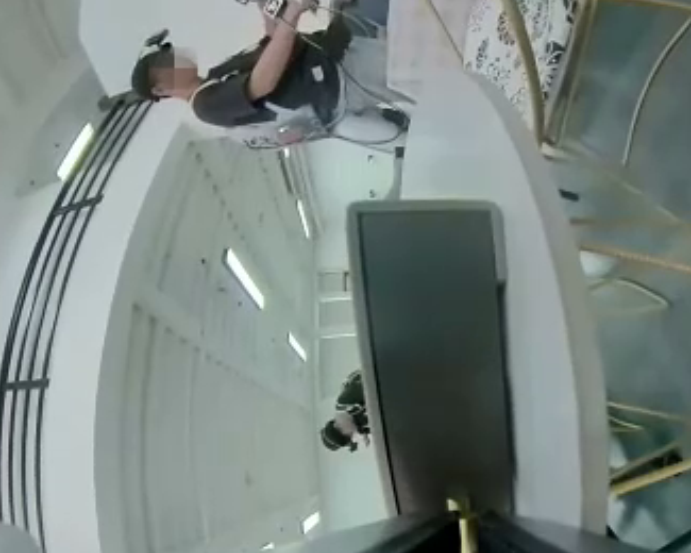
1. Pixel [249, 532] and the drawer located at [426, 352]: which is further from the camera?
pixel [249, 532]
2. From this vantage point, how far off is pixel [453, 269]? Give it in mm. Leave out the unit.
105
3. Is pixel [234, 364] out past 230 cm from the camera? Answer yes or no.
yes
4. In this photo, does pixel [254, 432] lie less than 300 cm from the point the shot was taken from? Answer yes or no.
no
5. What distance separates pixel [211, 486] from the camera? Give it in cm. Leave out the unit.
293
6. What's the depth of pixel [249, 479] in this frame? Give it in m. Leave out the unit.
3.69
